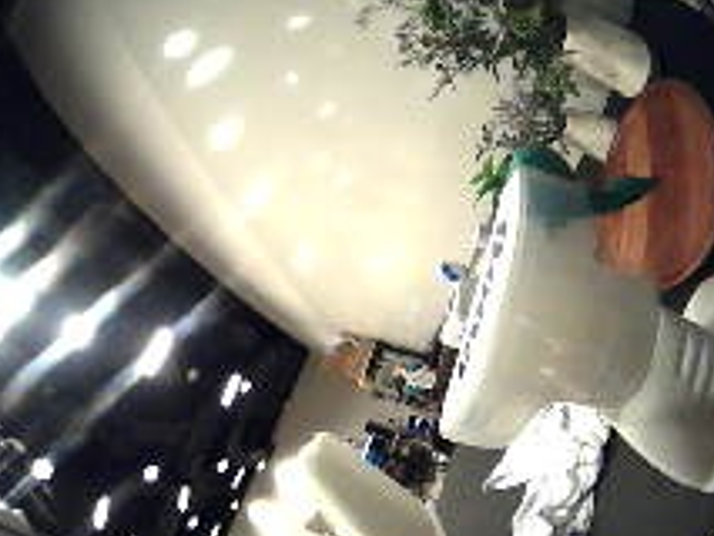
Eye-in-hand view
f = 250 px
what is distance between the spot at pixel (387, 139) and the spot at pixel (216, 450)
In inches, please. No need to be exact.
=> The distance is about 228 in.
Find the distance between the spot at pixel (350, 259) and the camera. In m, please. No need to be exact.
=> Maybe 1.44 m.
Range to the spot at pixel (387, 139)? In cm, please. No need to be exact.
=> Somewhere near 75 cm.
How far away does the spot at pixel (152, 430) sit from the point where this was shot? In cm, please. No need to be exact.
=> Maybe 273 cm.
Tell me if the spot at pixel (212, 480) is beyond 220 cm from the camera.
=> yes
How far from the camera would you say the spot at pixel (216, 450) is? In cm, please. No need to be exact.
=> Close to 387 cm.
